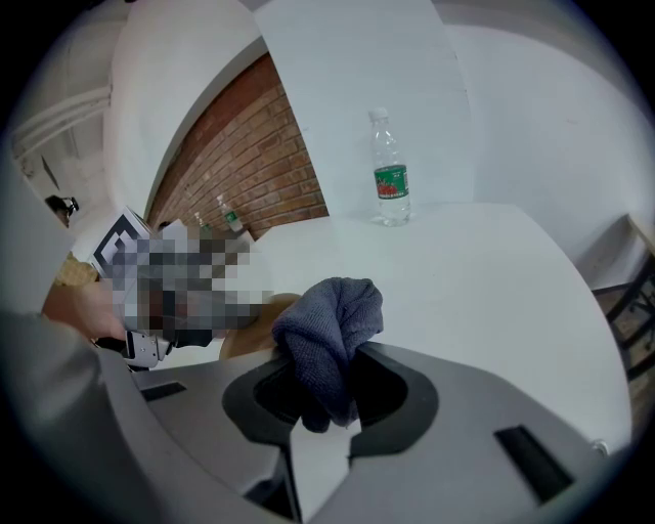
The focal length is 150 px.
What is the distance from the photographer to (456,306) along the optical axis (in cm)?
13.9

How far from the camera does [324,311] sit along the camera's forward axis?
0.093m

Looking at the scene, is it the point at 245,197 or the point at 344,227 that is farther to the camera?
the point at 245,197

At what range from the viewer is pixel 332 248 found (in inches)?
12.57

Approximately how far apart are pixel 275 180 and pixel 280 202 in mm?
106

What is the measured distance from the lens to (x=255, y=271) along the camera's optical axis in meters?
0.349

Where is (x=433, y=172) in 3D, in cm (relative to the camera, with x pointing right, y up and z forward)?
(23.5, 21.3, 29.2)

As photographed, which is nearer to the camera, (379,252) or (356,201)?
(379,252)

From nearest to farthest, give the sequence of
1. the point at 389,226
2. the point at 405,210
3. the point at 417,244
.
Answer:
1. the point at 417,244
2. the point at 405,210
3. the point at 389,226

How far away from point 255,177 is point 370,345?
2.730ft

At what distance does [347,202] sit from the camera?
422mm

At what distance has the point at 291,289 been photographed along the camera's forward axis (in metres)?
0.260

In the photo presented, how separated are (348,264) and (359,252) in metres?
0.035

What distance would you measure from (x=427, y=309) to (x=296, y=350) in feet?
0.480

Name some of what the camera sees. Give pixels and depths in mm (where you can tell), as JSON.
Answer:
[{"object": "bottle", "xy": [389, 173], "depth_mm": 244}, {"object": "bowl", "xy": [249, 318]}, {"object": "cloth", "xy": [331, 337], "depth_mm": 82}]

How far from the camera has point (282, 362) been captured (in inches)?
2.75

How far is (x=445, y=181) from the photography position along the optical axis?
0.292m

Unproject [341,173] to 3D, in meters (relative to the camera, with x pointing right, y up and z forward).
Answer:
(0.024, 0.240, 0.377)
